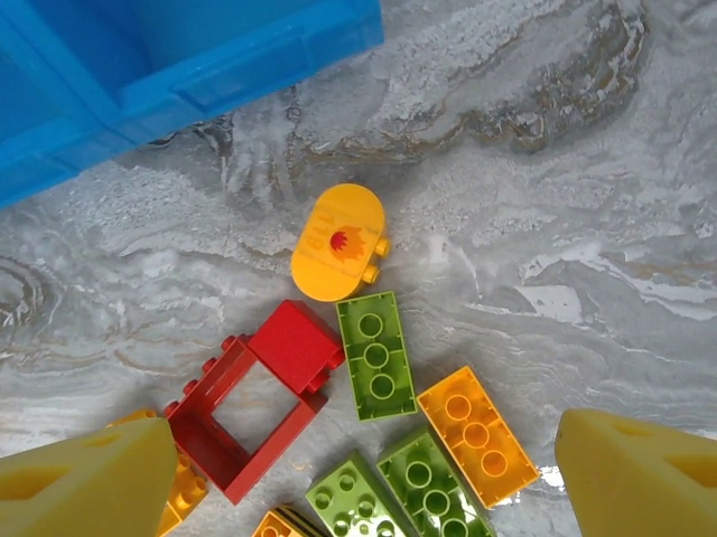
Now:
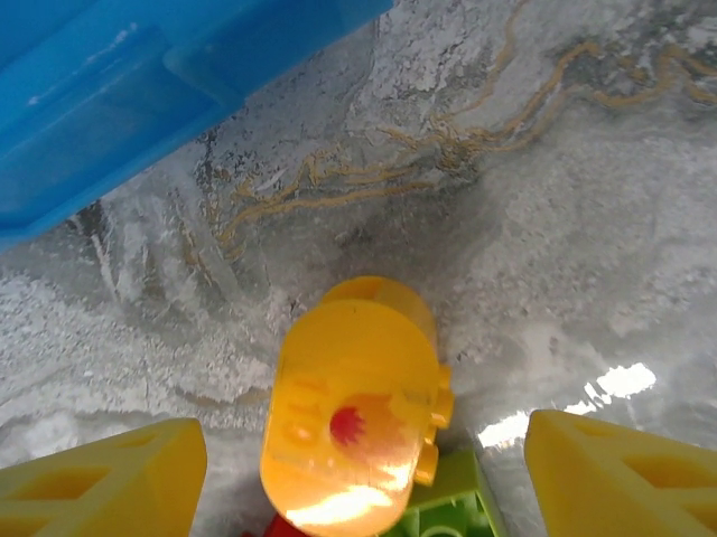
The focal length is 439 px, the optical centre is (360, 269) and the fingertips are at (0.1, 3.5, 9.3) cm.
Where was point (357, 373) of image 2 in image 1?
[347, 216]
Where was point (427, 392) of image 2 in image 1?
[377, 229]
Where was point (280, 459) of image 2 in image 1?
[303, 254]
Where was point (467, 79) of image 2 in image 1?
[422, 118]
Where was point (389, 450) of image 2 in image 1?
[355, 256]
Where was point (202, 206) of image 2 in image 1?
[285, 152]
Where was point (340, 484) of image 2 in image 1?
[329, 269]
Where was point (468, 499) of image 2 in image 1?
[387, 296]
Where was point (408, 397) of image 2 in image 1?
[369, 231]
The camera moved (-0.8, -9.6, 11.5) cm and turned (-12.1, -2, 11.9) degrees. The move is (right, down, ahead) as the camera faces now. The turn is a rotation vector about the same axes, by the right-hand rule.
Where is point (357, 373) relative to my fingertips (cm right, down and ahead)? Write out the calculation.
Same point in image 1: (347, 216)
Lens distortion: small
With the camera's turn undone = (347, 216) rotated by (12.1, 2, -11.9) degrees = (341, 121)
Disparity in y = 121 - 373 = -252 px
Pixels from centre = 121 - 269 = -148 px
Depth = (focal length * move down - pixels from centre * move ahead) / disparity = (439 * (-9.6) - (-148) * 11.5) / (-252) = (-4214.4 - (-1702)) / (-252) = -2512.4 / (-252) = 10.0 cm
Right of the camera = (x - centre x) * depth / focal length = (357 - 360) * 10.0 / 439 = -0.1 cm
Down from the camera = (y - centre y) * depth / focal length = (373 - 269) * 10.0 / 439 = 2.4 cm
From the fingertips = (right, down, depth) - fingertips = (-0.1, 2.4, 10.0) - (0.1, 3.5, 9.3) = (-0.2, -1.1, 0.7) cm
Would closing now pinch that exact spot? maybe
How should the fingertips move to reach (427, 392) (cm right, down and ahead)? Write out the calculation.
Same point in image 1: (377, 229)
Lens distortion: small
With the camera's turn undone = (377, 229) rotated by (12.1, 2, -11.9) degrees = (374, 128)
Disparity in y = 128 - 392 = -264 px
Pixels from centre = 128 - 269 = -141 px
Depth = (focal length * move down - pixels from centre * move ahead) / disparity = (439 * (-9.6) - (-141) * 11.5) / (-264) = (-4214.4 - (-1621.5)) / (-264) = -2592.9 / (-264) = 9.8 cm
Right of the camera = (x - centre x) * depth / focal length = (427 - 360) * 9.8 / 439 = 1.5 cm
Down from the camera = (y - centre y) * depth / focal length = (392 - 269) * 9.8 / 439 = 2.7 cm
From the fingertips = (right, down, depth) - fingertips = (1.5, 2.7, 9.8) - (0.1, 3.5, 9.3) = (1.4, -0.8, 0.5) cm
Would closing now pinch that exact spot? maybe
